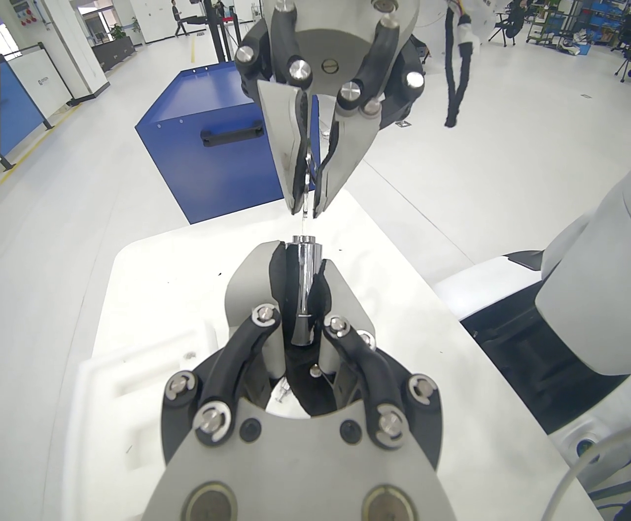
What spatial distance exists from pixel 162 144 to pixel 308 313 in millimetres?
598

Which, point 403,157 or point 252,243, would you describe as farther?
point 403,157

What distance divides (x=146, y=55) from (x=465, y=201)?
760.2 centimetres

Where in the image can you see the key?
[306, 195]

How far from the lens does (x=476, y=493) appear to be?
0.765 ft

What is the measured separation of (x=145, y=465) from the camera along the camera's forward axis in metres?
0.259

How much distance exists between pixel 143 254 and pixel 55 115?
589.2 cm

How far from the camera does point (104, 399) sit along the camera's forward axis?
31.0 cm

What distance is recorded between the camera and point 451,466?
0.253 meters

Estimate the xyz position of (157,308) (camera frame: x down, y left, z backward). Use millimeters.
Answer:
(82, 273, -440)

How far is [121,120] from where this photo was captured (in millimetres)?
3117

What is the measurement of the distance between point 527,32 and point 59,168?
8779mm

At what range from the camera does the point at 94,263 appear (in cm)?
141.2

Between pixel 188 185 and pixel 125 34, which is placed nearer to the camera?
pixel 188 185

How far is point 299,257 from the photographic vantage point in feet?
0.370

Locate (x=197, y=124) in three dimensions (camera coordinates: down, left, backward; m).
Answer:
(-0.309, 0.229, -0.507)

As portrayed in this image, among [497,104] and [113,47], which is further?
[113,47]

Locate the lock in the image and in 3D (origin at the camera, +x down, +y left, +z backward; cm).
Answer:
[304,288], at (1.1, -0.1, -10.8)

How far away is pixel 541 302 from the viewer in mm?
347
